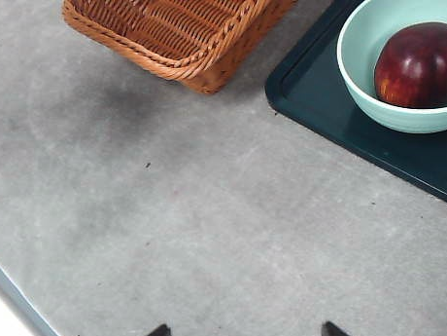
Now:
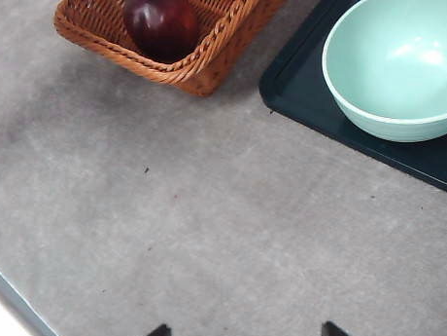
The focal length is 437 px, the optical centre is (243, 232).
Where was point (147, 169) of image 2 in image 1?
[148, 164]
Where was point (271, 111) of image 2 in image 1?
[276, 113]
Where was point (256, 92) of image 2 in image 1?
[261, 92]
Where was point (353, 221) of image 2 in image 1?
[352, 227]
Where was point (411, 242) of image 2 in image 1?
[409, 250]
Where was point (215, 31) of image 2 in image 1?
[224, 30]
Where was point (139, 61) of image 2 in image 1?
[146, 55]
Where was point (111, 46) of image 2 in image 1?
[118, 38]
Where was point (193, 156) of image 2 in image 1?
[196, 153]
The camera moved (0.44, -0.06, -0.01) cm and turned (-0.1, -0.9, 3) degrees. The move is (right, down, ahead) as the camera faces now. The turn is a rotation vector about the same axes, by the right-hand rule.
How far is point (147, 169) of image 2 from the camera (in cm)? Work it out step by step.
In image 1: (148, 164)
Lens distortion: small
With the camera's turn undone = (148, 164) rotated by (0.1, 0.9, -3) degrees = (152, 168)
Parallax in x = 152 - 147 = 5 px, too small to triangulate
Estimated depth ≈ 39.6 cm
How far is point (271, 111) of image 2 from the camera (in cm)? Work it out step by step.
In image 1: (276, 113)
Lens distortion: small
With the camera's turn undone = (276, 113) rotated by (0.1, 0.9, -3) degrees = (277, 110)
Parallax in x = 277 - 271 = 6 px, too small to triangulate
Estimated depth ≈ 38.0 cm
